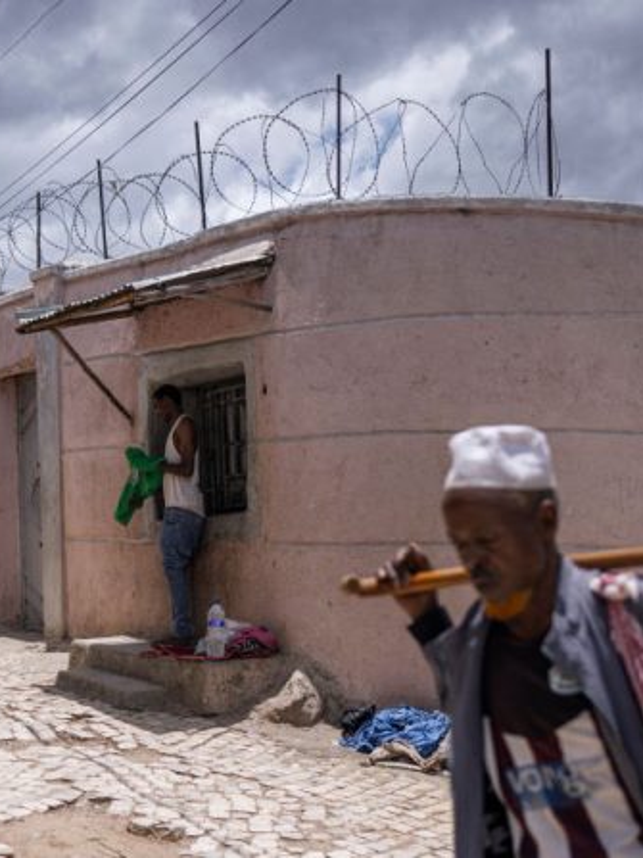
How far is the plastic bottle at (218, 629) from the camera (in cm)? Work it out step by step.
Endpoints: (220, 603), (214, 657)
Real span ~ 35.1 cm
Span in the image = sqrt((220 - 214)**2 + (657 - 603)**2) = 54 px
Focal length ~ 1240 px
Distance from the camera = focal length * real span / span in the image = 1240 * 35.1 / 54 = 806.0 cm
